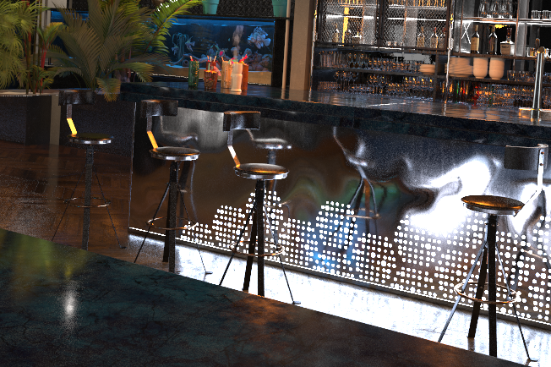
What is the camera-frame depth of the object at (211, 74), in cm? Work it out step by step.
Edge pixels: (215, 61), (211, 91)
Actual span across the line of sight ≈ 22.1 cm
Span in pixels = √((215 - 211)² + (91 - 61)²) = 30 px
Focal length ≈ 750 px
Depth = focal length · actual span / span in pixels = 750 · 22.1 / 30 = 552.5 cm
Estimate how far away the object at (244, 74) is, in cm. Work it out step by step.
Edge pixels: (245, 56), (244, 93)
Actual span across the line of sight ≈ 28.5 cm
Span in pixels = √((245 - 244)² + (93 - 56)²) = 37 px
Depth = focal length · actual span / span in pixels = 750 · 28.5 / 37 = 577.7 cm
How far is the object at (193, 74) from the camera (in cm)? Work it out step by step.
Edge pixels: (194, 57), (193, 88)
Actual span across the line of sight ≈ 23.9 cm
Span in pixels = √((194 - 193)² + (88 - 57)²) = 31 px
Depth = focal length · actual span / span in pixels = 750 · 23.9 / 31 = 578.2 cm
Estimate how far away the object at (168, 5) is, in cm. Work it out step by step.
Edge pixels: (155, 7), (188, 11)
Actual span across the line of sight ≈ 42.0 cm
Span in pixels = √((188 - 155)² + (11 - 7)²) = 33 px
Depth = focal length · actual span / span in pixels = 750 · 42.0 / 33 = 954.5 cm
